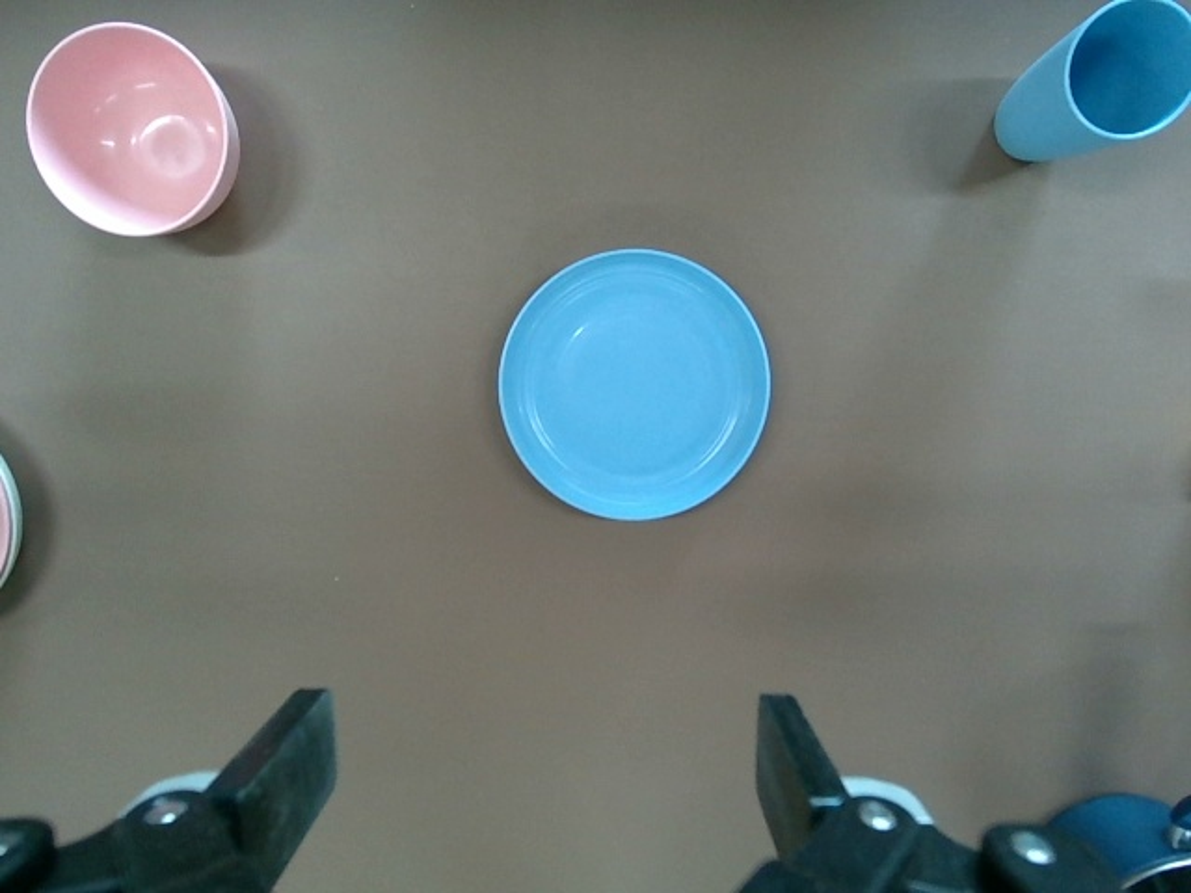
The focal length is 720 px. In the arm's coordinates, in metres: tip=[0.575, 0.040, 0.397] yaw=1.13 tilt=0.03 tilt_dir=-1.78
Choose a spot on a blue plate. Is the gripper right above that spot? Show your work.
Blue plate: pixel (635, 363)
Spot straight below the gripper: (597, 464)
Gap right in the picture ≈ 0.029 m
Gap up in the picture ≈ 0.076 m
Picture right, in the arm's axes = (cos(yaw), sin(yaw)) = (cos(1.13), sin(1.13)) = (0.427, 0.904)
Picture up, in the arm's axes = (-sin(yaw), cos(yaw)) = (-0.904, 0.427)
Move = gap right · picture right + gap up · picture up = 0.029 · (0.427, 0.904) + 0.076 · (-0.904, 0.427) = (-0.056, 0.059) m
New position = tip + move = (0.575, 0.040) + (-0.056, 0.059) = (0.519, 0.099) m
Length of the move = √((-0.056)² + 0.059²) = 0.081 m
Lined up (within 0.02 m)? 0.081 ≥ 0.02, so no
